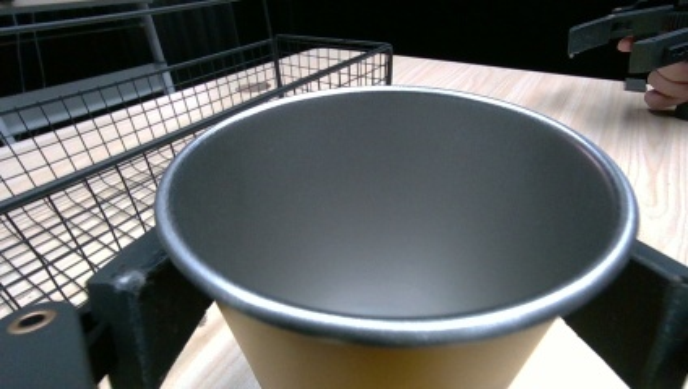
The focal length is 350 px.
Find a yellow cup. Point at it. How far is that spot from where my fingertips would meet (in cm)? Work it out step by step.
Where the fingertips would meet: at (374, 217), depth: about 11.4 cm
Yellow cup: at (390, 243), depth: about 11.2 cm
Forward = object depth - fingertip depth = 11.2 - 11.4 = -0.2 cm
Right of the fingertips: about 0.5 cm
Down from the fingertips: about 0.8 cm
Straight-line distance = sqrt(forward^2 + right^2 + down^2) = sqrt((-0.2)^2 + 0.5^2 + 0.8^2) = 1.0 cm
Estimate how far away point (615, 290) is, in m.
0.068
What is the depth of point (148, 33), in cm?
174.4
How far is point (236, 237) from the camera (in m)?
0.083
